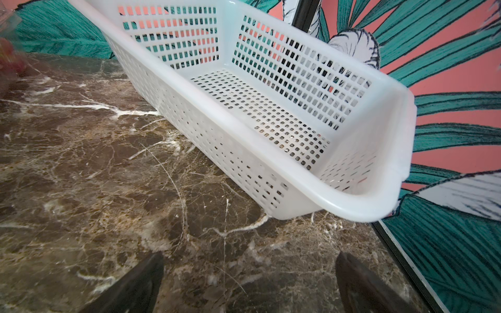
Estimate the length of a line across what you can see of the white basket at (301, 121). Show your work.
Physical size ≈ 27.1 cm
Edges: (96, 25), (400, 182)
Size in the image = √((400 - 96)² + (182 - 25)²) = 342 px
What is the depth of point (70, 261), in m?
0.14
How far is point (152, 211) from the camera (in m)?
0.17
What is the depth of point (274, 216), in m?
0.18
